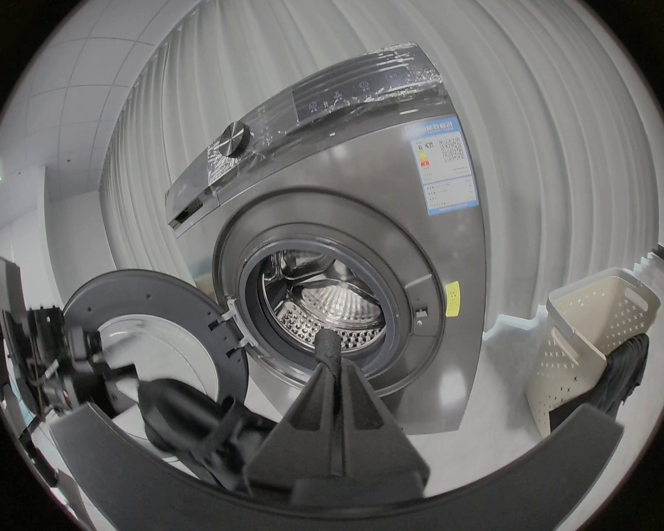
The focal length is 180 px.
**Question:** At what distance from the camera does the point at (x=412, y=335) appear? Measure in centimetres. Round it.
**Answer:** 27 centimetres.

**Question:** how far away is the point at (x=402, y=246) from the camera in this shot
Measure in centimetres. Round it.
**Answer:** 23 centimetres.

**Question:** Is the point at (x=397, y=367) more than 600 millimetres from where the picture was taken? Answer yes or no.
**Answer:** No.

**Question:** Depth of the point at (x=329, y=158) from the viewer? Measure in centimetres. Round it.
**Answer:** 21 centimetres.

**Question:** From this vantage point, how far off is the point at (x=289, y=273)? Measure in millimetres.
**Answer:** 682 millimetres.

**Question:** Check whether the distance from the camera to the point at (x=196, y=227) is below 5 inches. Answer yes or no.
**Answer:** No.

